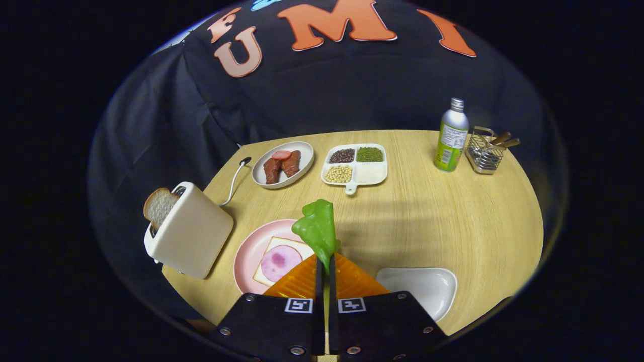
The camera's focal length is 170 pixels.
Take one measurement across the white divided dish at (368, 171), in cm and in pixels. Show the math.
True size ≈ 16.1 cm
Edge pixels: (321, 170), (387, 167)
Size in pixels = √((387 - 321)² + (170 - 167)²) = 66 px
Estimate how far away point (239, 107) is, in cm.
75.6
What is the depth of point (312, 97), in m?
0.578
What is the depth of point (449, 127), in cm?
23.5
